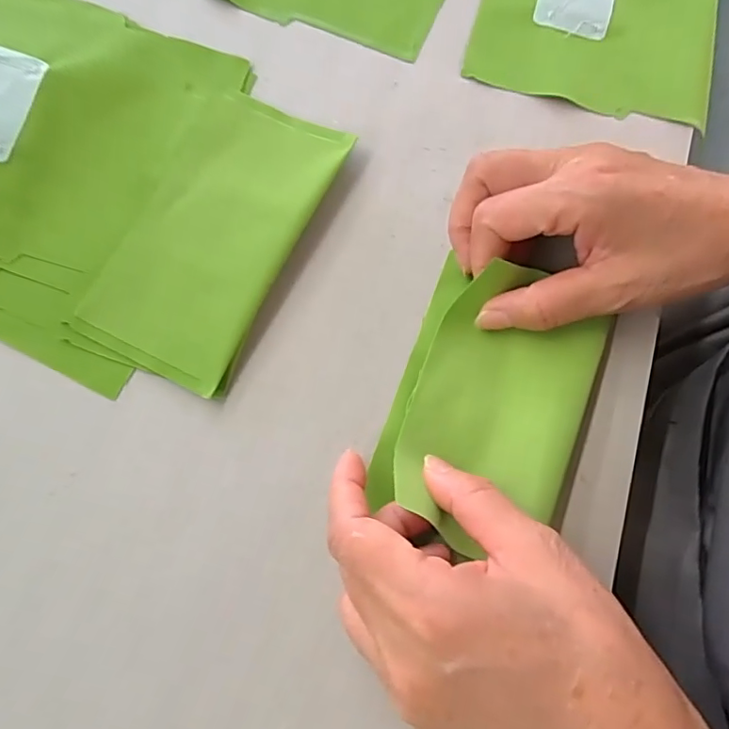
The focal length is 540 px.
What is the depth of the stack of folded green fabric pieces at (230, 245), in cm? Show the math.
Opposite edges: (277, 110), (136, 366)
Physical size ≈ 14.7 cm
Size in pixels = √((277 − 136)² + (366 − 110)²) = 292 px
Depth = focal length × physical size ÷ size in pixels = 540 × 14.7 ÷ 292 = 27.2 cm
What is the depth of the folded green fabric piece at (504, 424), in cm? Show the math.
Opposite edges: (543, 271), (444, 542)
Physical size ≈ 13.2 cm
Size in pixels = √((543 − 444)² + (542 − 271)²) = 289 px
Depth = focal length × physical size ÷ size in pixels = 540 × 13.2 ÷ 289 = 24.7 cm
